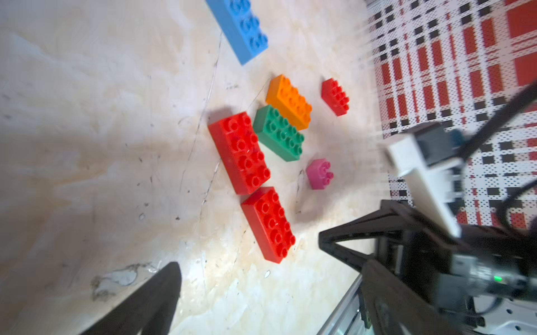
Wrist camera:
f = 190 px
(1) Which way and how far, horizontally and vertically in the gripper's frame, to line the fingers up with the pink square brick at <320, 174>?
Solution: 6.7 centimeters to the right, then 3.8 centimeters down
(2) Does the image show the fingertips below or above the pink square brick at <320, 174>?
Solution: below
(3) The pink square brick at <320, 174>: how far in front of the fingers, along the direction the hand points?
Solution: approximately 16.2 centimeters
